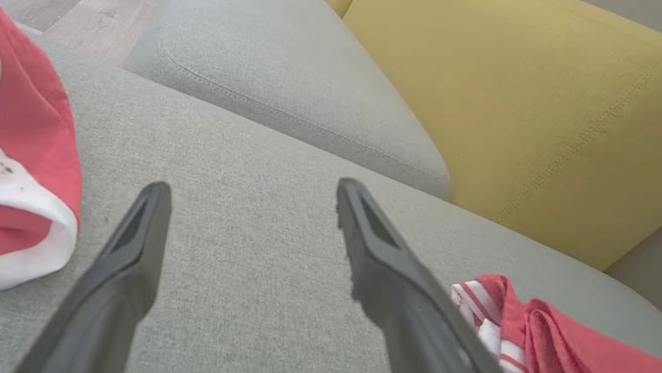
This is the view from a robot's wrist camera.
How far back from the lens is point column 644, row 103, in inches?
25.5 in
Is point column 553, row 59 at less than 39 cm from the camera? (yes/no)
no
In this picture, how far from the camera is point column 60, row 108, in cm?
21.9 cm
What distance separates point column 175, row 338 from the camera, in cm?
19.1 cm
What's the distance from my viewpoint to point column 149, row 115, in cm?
32.0 cm
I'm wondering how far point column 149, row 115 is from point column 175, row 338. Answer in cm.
19.6 cm
